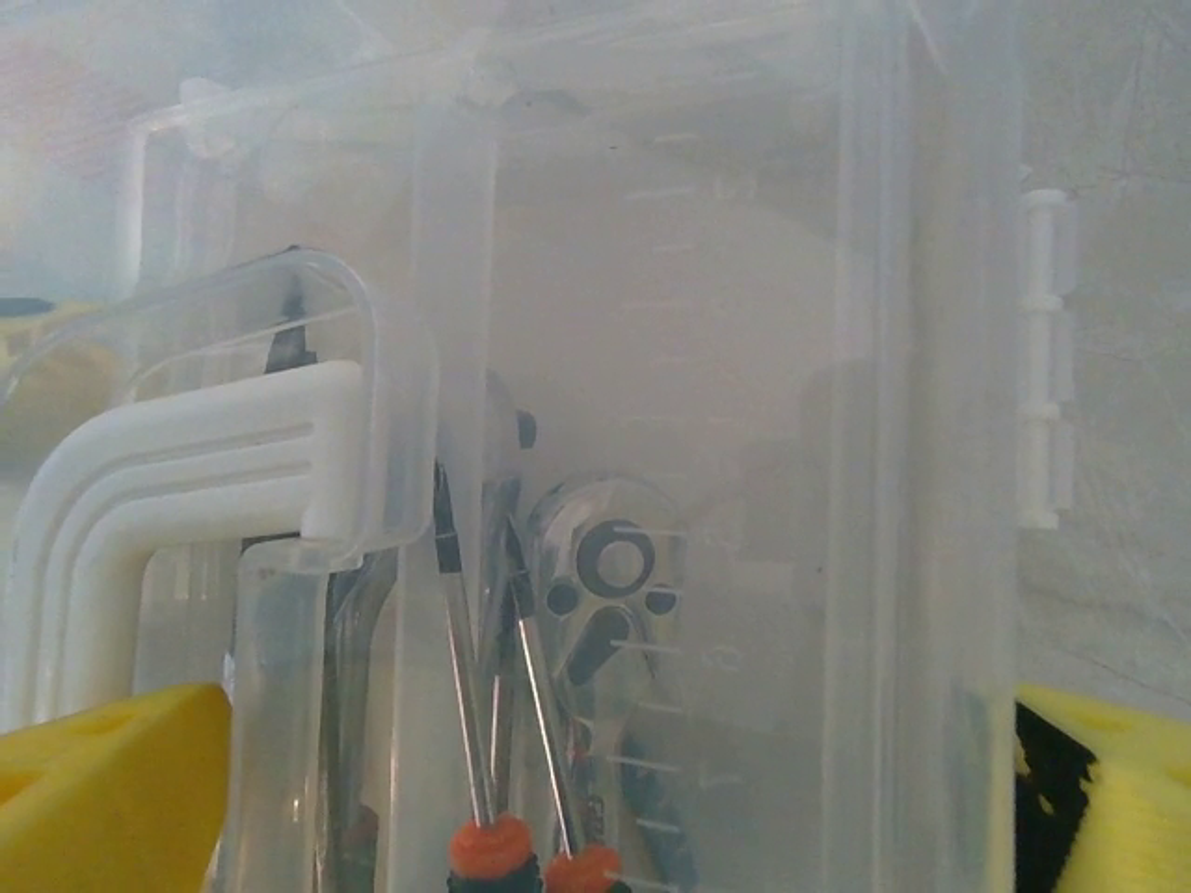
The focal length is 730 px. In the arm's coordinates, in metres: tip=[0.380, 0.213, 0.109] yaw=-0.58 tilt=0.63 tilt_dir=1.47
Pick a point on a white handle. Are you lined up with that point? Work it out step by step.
White handle: pixel (242, 460)
Going straight down, the gripper lands at: (719, 620)
Error right in the image ~ -0.037 m
Error up in the image ~ 0.034 m
Image right, in the arm's axes = (cos(yaw), sin(yaw)) = (cos(-0.58), sin(-0.58)) = (0.836, -0.548)
Image up, in the arm's axes = (-sin(yaw), cos(yaw)) = (0.548, 0.836)
Move = error right * image right + error up * image up = -0.037 * (0.836, -0.548) + 0.034 * (0.548, 0.836) = (-0.012, 0.049) m
New position = tip + move = (0.380, 0.213) + (-0.012, 0.049) = (0.368, 0.262) m
Distance to move = sqrt((-0.012)**2 + 0.049**2) = 0.050 m
Lined up (within 0.02 m)? 0.050 >= 0.02, so no
